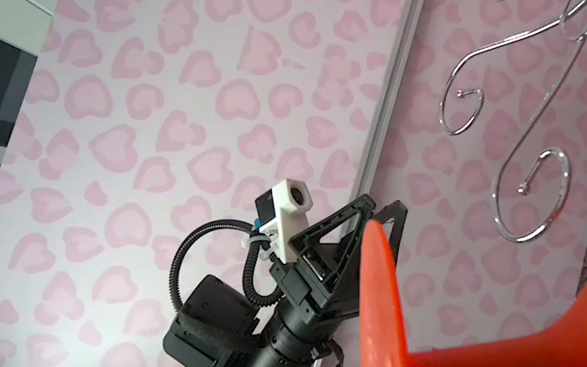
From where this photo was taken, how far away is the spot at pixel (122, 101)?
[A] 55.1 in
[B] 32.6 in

B

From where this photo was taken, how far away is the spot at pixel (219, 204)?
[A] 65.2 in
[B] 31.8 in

B

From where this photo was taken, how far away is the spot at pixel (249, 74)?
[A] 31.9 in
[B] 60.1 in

A

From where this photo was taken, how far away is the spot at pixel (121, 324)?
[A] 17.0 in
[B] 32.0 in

B

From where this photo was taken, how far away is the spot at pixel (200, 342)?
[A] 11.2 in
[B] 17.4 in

B

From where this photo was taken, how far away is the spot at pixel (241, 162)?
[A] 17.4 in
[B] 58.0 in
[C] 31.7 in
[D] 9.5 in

C

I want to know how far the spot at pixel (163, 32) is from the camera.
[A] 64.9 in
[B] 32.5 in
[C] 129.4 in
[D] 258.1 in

B

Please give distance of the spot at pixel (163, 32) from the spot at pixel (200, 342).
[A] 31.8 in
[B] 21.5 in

B

